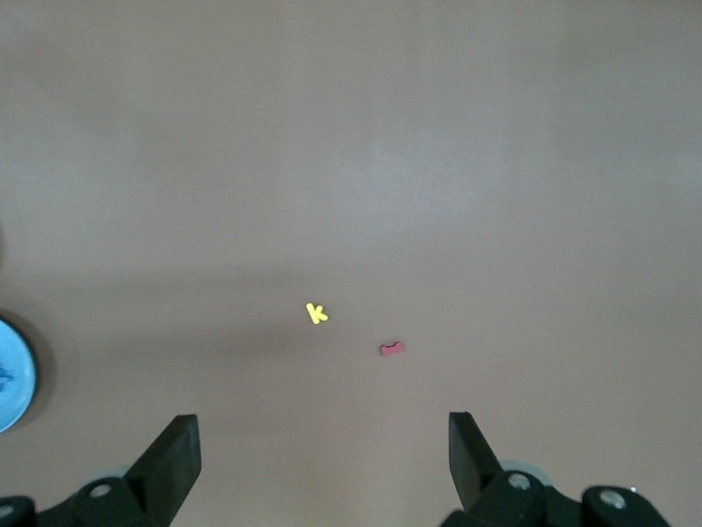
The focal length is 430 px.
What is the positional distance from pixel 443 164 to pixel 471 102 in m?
0.097

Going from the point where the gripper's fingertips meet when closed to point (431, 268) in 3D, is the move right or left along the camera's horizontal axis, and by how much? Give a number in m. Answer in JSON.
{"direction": "right", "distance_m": 0.129}

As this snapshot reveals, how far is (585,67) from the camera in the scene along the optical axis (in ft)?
2.038

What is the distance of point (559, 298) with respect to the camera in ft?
2.163

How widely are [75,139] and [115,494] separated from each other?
648 millimetres

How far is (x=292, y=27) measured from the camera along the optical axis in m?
0.597

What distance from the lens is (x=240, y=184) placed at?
61.8 centimetres

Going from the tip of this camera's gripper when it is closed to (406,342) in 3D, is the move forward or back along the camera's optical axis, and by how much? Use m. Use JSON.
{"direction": "forward", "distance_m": 0.493}

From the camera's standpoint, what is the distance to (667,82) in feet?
2.062

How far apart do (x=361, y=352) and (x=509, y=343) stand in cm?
23.3

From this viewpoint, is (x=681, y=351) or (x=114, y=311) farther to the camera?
(x=681, y=351)

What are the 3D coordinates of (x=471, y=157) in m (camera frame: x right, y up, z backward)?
(0.175, 0.160, -0.629)

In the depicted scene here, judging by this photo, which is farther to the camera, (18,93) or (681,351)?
(681,351)

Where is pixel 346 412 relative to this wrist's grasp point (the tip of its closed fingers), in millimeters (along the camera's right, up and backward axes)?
(-1, -171, -502)

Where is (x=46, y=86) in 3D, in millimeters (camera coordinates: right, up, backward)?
(-431, 252, -591)

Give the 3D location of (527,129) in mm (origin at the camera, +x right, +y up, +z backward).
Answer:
(258, 203, -628)

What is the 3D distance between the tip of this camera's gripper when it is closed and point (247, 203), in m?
0.503

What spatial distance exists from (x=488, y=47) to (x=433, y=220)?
261 millimetres

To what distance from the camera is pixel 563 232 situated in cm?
64.8

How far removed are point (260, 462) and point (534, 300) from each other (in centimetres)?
50.1

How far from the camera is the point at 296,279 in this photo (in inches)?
25.11

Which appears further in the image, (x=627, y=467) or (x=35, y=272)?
(x=627, y=467)

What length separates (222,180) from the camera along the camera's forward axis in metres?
0.617

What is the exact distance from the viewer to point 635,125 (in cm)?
63.4

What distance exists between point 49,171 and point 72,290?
174 mm
